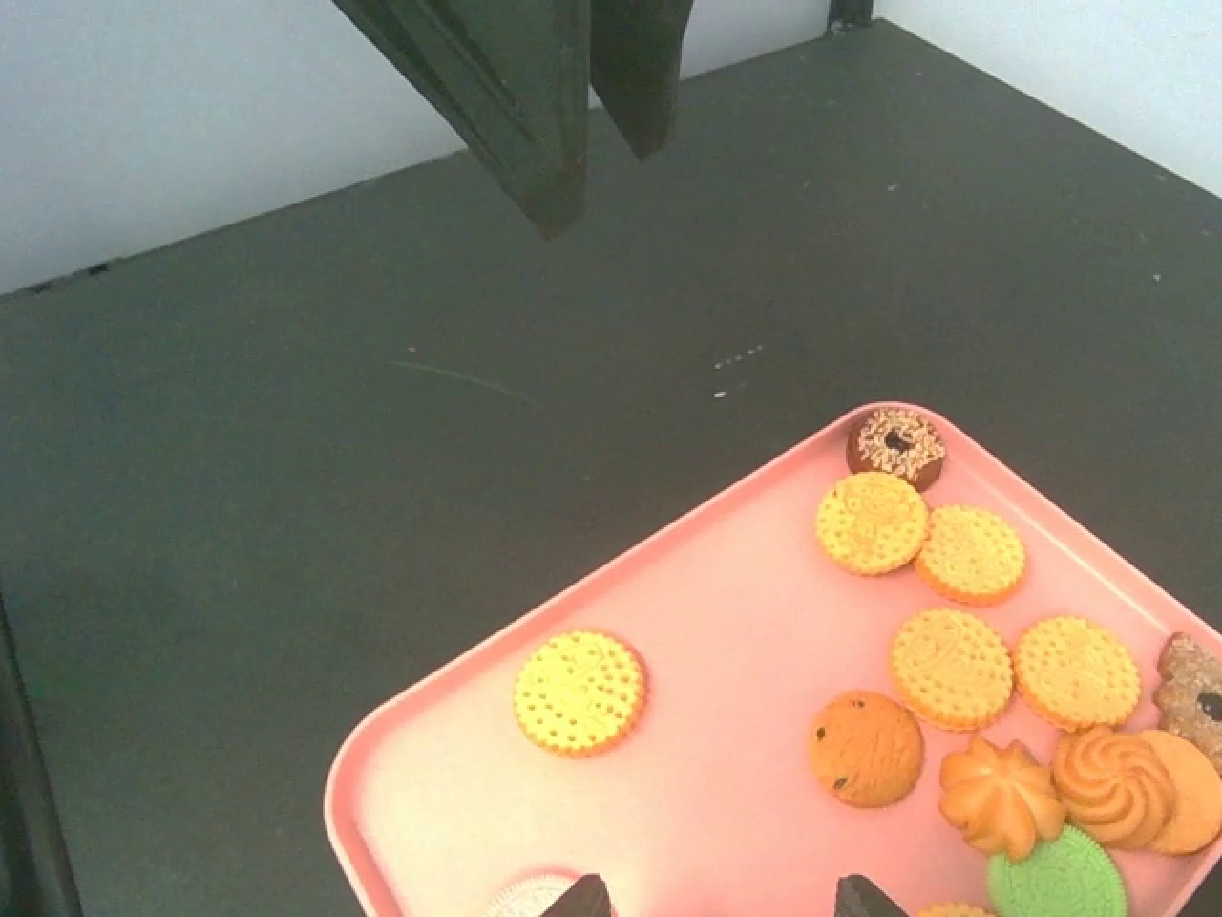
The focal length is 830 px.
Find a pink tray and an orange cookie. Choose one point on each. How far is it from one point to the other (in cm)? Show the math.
Pink tray: at (697, 816), depth ≈ 28.7 cm
Orange cookie: at (867, 746), depth ≈ 29.8 cm
Gap across the image ≈ 6.5 cm
Depth gap = 29.8 - 28.7 = 1.1 cm
Distance = √(gap across the image² + depth gap²) = √(6.5² + 1.1²) = 6.6 cm
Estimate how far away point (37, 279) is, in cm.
51.4
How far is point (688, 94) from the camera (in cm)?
62.9
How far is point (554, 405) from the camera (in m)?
0.412
